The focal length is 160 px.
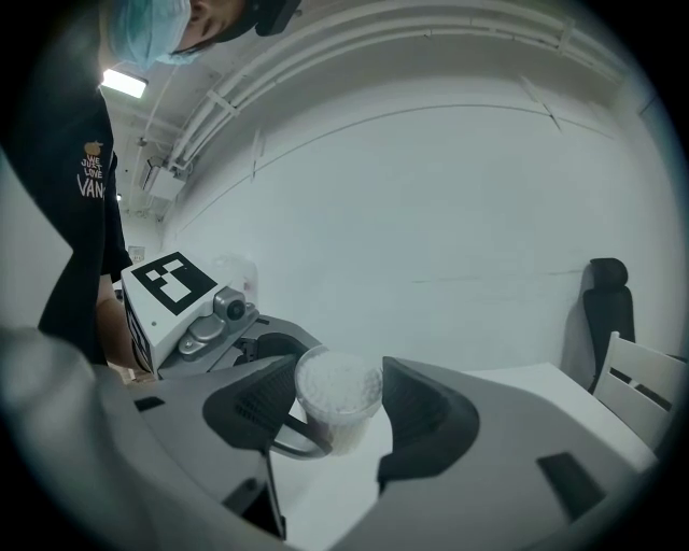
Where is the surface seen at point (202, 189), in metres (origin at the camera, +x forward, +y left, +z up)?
(1.834, 2.121, 1.300)

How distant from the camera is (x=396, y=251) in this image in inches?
30.54

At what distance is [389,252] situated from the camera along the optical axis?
0.791 meters

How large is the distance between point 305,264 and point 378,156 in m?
0.787

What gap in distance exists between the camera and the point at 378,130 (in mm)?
816

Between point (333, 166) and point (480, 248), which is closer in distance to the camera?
point (480, 248)

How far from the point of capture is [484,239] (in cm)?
60.8

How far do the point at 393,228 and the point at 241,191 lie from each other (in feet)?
4.913

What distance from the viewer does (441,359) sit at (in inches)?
26.30

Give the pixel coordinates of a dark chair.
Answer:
(609,283)

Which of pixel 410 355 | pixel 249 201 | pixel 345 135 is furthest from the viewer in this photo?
pixel 249 201

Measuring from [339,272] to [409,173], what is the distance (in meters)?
0.664

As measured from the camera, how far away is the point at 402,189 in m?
0.766

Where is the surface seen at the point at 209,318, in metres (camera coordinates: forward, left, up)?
(0.111, 0.112, -0.036)

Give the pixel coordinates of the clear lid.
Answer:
(338, 386)

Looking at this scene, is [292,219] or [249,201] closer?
[292,219]

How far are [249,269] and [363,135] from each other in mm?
1268

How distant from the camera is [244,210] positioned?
1293mm

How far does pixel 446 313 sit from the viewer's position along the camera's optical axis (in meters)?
0.675
